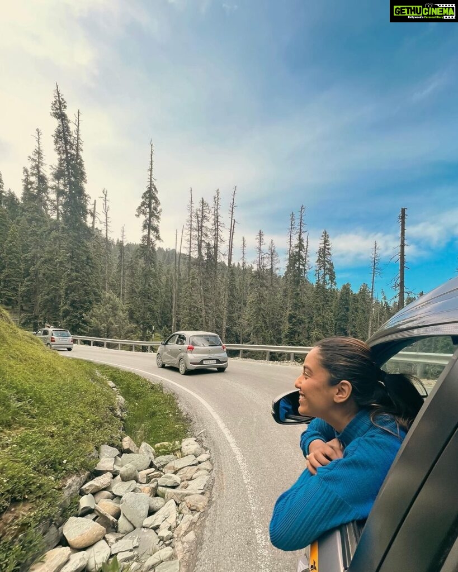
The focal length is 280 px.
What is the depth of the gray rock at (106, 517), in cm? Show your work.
Edge pixels: (93, 510), (116, 528)
Actual span: about 31.5 cm
Span in the image = sqrt((116 - 93)^2 + (528 - 510)^2) = 29 px
Depth = focal length * actual span / span in the image = 280 * 31.5 / 29 = 304.1 cm
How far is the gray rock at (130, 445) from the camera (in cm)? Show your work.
Edge pixels: (121, 447), (138, 447)
Actual span: about 30.5 cm
Span in the image = 138 - 121 = 17 px
Depth = focal length * actual span / span in the image = 280 * 30.5 / 17 = 502.4 cm
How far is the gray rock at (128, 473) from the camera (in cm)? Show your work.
Edge pixels: (119, 472), (138, 472)
Actual span: about 26.6 cm
Span in the image = 138 - 119 = 19 px
Depth = focal length * actual span / span in the image = 280 * 26.6 / 19 = 392.0 cm
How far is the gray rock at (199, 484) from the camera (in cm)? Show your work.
Edge pixels: (186, 489), (209, 476)
Actual span: about 34.8 cm
Span in the image = sqrt((209 - 186)^2 + (489 - 476)^2) = 26 px
Depth = focal length * actual span / span in the image = 280 * 34.8 / 26 = 374.8 cm
